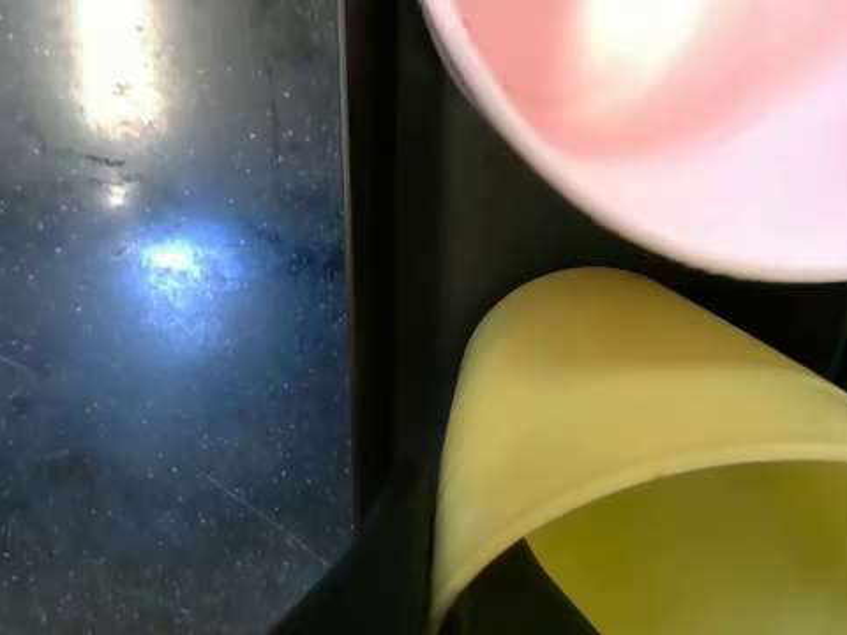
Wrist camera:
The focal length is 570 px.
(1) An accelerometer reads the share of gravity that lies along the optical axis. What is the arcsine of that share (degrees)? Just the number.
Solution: 72
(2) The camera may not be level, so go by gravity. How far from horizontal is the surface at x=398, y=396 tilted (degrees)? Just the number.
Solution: 2
